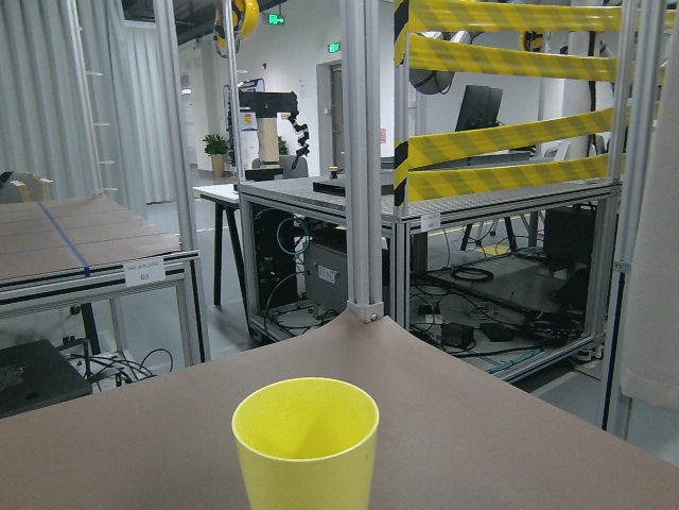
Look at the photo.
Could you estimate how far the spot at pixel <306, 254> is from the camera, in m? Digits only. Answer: 2.461
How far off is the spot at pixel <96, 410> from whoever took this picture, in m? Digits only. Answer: 0.432
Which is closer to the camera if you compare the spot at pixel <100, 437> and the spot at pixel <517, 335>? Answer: spot at pixel <100, 437>
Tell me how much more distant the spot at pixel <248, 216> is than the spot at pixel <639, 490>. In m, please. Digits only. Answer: 2.082
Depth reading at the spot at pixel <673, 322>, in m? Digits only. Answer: 0.849
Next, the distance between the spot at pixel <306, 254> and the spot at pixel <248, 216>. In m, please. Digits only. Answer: 0.338
